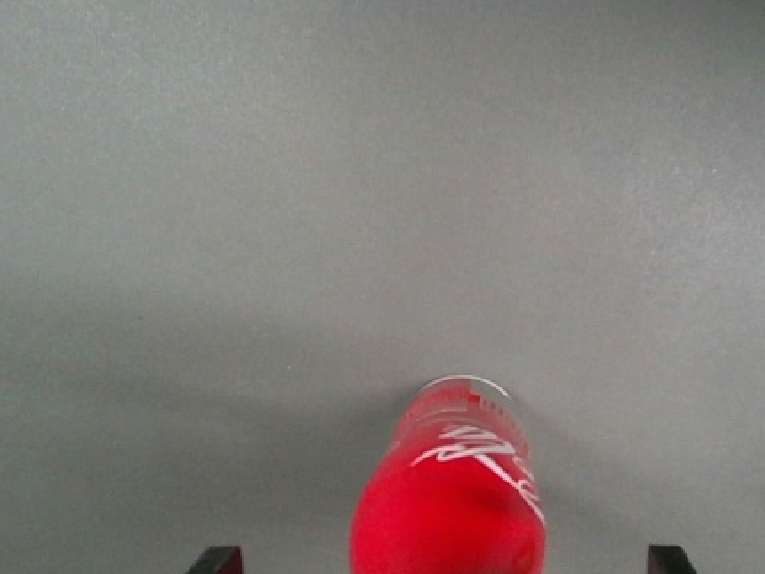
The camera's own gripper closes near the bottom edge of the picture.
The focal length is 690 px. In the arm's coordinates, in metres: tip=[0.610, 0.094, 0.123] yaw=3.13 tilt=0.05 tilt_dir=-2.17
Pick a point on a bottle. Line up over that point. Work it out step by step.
Bottle: pixel (447, 528)
Spot straight below the gripper: (438, 559)
Offset right in the image ≈ 0.003 m
Offset up in the image ≈ 0.008 m
Image right, in the arm's axes = (cos(yaw), sin(yaw)) = (cos(3.13), sin(3.13)) = (-1.000, 0.012)
Image up, in the arm's axes = (-sin(yaw), cos(yaw)) = (-0.012, -1.000)
Move = offset right × image right + offset up × image up = 0.003 × (-1.000, 0.012) + 0.008 × (-0.012, -1.000) = (-0.003, -0.008) m
Target = tip + move = (0.610, 0.094) + (-0.003, -0.008) = (0.607, 0.086) m
Distance to move = √((-0.003)² + (-0.008)²) = 0.009 m
Lined up before moving (within 0.02 m)? 0.009 < 0.02, so yes
